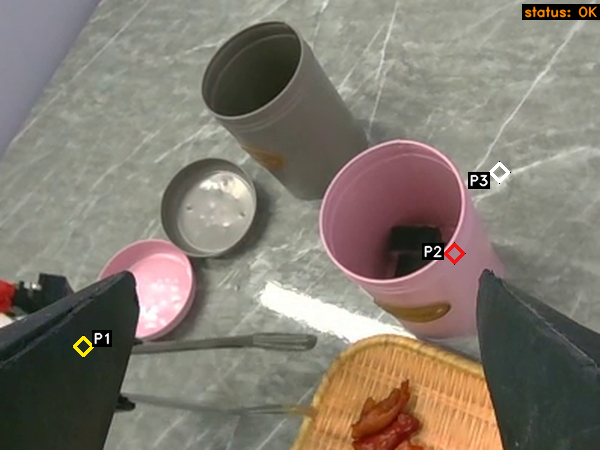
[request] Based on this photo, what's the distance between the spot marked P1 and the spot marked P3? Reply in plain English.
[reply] Straight-line distance, the spot marked P1 to the spot marked P3: 0.488m.
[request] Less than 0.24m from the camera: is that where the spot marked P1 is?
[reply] yes
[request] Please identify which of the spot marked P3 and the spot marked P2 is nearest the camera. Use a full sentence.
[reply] Of the spot marked P3 and the spot marked P2, nearest the camera position is the spot marked P2.
